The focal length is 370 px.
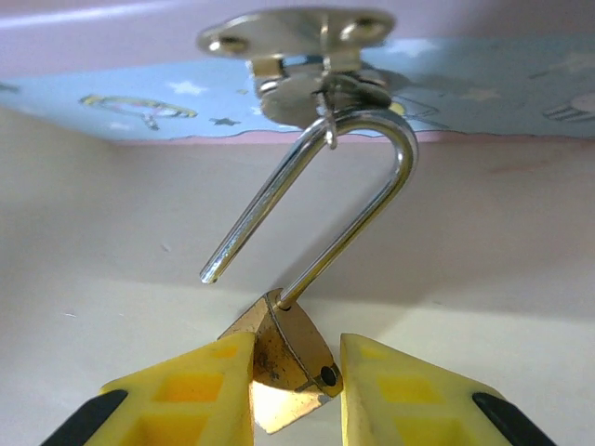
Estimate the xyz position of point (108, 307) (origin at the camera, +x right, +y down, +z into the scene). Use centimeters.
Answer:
(-6.3, 2.8, 12.2)

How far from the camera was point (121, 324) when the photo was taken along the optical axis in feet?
0.40

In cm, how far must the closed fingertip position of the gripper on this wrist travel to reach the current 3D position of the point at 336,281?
2.3

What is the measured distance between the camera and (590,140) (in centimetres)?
9.0

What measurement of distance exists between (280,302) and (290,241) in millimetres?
18

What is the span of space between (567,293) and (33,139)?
0.17m

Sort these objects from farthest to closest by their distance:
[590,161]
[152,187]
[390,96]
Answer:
[152,187], [590,161], [390,96]

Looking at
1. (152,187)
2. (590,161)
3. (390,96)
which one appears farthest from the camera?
(152,187)

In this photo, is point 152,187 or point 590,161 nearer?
point 590,161

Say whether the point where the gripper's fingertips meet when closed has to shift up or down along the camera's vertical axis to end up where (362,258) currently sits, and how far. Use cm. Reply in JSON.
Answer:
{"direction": "up", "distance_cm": 2.4}

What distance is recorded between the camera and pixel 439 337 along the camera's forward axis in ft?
0.32

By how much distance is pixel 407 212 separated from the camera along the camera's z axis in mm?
100

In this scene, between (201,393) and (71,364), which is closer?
(201,393)

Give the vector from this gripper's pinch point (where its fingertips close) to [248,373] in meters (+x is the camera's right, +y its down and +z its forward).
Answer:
(-0.011, -0.002, -0.018)

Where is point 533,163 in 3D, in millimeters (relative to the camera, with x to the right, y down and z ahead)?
(61, -15, 93)

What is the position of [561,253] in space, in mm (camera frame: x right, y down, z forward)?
(67, 8, 91)

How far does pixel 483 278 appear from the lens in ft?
0.31

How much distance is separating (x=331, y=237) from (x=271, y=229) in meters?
0.02

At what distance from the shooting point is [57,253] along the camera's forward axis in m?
0.13

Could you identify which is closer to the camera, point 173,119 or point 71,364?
point 173,119

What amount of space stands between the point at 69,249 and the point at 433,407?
123mm

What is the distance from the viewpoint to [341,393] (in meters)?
0.09

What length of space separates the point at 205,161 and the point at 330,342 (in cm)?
6.7

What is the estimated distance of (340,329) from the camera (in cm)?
10.4

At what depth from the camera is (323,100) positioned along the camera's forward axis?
0.07 m

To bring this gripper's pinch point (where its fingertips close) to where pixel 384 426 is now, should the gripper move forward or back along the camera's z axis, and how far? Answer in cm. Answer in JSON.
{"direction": "back", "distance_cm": 3.8}

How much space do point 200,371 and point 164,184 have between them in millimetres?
66
